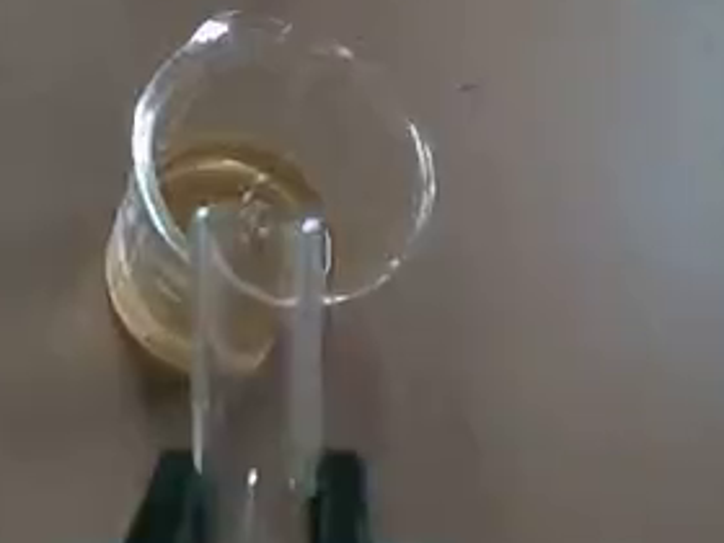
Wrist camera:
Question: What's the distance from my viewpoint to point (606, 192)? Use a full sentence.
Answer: Looking through the camera, point (606, 192) is about 16.0 inches away.

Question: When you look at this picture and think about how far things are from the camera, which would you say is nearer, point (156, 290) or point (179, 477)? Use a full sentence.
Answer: Looking at point (156, 290) and point (179, 477), what sits nearer the lens is point (179, 477).

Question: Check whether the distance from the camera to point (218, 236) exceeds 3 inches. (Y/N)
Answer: Y

